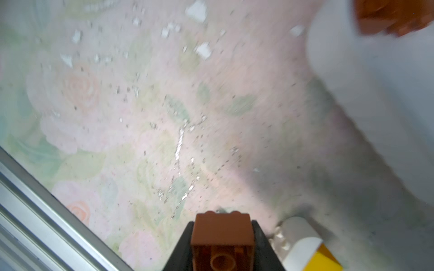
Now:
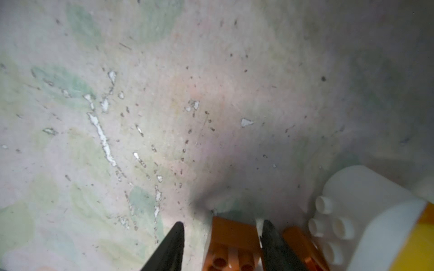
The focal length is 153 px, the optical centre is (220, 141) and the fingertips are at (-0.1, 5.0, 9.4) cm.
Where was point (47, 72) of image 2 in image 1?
[172, 100]
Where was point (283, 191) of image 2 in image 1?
[260, 216]
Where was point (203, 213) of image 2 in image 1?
[211, 209]
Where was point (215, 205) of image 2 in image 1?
[221, 208]
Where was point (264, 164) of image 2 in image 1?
[256, 196]
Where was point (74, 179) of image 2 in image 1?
[148, 156]
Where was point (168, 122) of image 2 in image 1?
[219, 151]
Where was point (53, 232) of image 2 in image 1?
[109, 181]
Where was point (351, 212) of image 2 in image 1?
[291, 237]
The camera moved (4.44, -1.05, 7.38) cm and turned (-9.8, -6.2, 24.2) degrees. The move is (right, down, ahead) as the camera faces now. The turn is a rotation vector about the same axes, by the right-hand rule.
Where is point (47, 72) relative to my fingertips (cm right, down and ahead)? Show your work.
Match in image 1: (172, 100)
Lens distortion: small
Corrected for the turn = (172, 100) rotated by (9.8, 6.2, -24.2) degrees = (169, 94)
Shift in x = 169 - 47 = 122 px
Pixels from centre = 169 - 220 = -51 px
Depth = (focal length * move right - pixels from centre * move ahead) / shift = (153 * 4.44 - (-51) * 7.38) / 122 = (679.32 - (-376.38)) / 122 = 1055.7 / 122 = 8.7 cm
Right of the camera ~ -9.8 cm
Down from the camera ~ -3.7 cm
Offset = (right, down, depth) - fingertips = (-9.8, -3.7, 8.7) - (-0.1, 5.0, 9.4) = (-9.7, -8.7, -0.7) cm
Is that point where the fingertips would close? no
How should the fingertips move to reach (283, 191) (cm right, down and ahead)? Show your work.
Match in image 1: (260, 216)
Lens distortion: small, but non-square pixels can throw off triangulation
Depth ~ 10.0 cm
Right of the camera ~ 4.1 cm
Down from the camera ~ 3.0 cm
Offset = (right, down, depth) - fingertips = (4.1, 3.0, 10.0) - (-0.1, 5.0, 9.4) = (4.2, -2.0, 0.6) cm
Is that point where the fingertips would close? maybe
